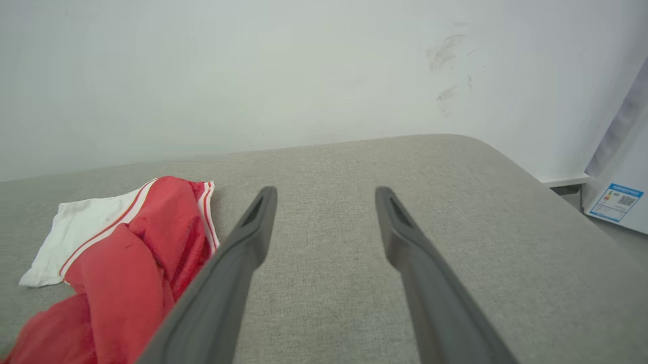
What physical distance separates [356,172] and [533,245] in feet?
0.67

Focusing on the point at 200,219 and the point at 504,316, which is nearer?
the point at 504,316

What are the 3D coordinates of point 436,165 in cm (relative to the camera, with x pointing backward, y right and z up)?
(-35.2, 16.3, 1.9)

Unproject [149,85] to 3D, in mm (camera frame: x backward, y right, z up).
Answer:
(-510, -365, 197)

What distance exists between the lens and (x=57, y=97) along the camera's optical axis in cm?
50.7

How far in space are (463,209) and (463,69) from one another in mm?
411

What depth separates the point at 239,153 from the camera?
17.24 inches

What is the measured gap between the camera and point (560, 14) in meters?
0.48

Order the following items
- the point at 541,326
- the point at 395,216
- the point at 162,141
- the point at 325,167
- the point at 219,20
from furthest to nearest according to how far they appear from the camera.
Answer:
the point at 162,141 → the point at 219,20 → the point at 325,167 → the point at 541,326 → the point at 395,216

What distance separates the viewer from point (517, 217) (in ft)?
0.85

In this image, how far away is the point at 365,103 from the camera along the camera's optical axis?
1.850ft

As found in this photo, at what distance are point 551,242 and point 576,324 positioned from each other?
0.274ft

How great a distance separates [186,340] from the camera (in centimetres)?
5.2

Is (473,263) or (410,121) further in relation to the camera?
(410,121)

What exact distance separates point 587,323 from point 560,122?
0.67 meters

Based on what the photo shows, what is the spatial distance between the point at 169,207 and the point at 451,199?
0.30 m

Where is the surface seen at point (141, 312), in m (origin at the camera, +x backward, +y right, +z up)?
(-0.145, -0.110, -0.082)

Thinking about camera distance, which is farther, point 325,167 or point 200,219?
point 325,167

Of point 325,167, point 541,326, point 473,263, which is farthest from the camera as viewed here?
point 325,167

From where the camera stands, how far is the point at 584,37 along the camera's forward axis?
51.1 cm

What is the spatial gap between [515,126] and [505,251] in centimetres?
54.8

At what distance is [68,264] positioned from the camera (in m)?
0.23

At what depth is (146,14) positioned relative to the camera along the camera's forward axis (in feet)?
1.46
